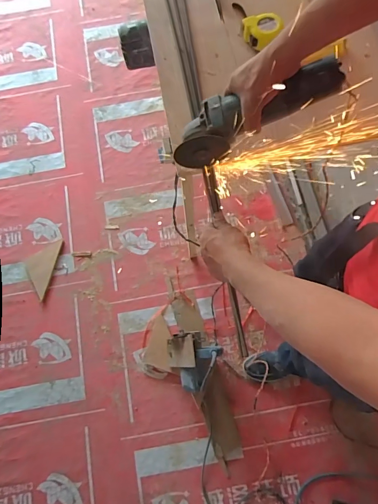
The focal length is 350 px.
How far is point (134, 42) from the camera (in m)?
0.820
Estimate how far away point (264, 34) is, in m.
0.669
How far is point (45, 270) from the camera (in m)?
1.401
